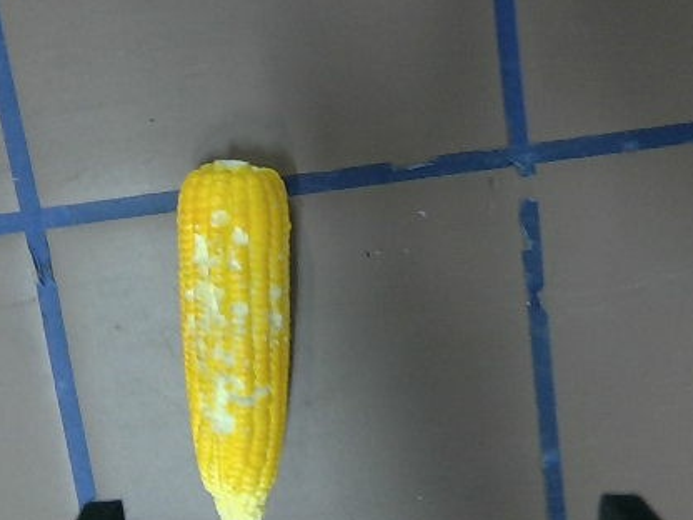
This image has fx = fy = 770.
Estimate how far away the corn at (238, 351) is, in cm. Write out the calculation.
Actual size ≈ 4.7 cm
Edge pixels: (184, 351), (289, 351)
Size in the image = 289 - 184 = 105 px
Distance from the camera = focal length * actual size / size in the image = 770 * 4.7 / 105 = 34.5 cm
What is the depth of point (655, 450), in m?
0.397
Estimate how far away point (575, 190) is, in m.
0.374
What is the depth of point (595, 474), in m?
0.399
